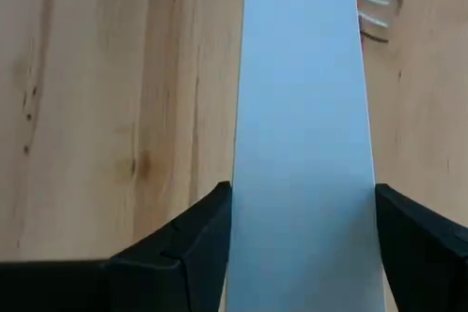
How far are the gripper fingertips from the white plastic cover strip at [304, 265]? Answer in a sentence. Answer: Distance from the claw tips to the white plastic cover strip at [304, 265] is estimated at 0.9 in.
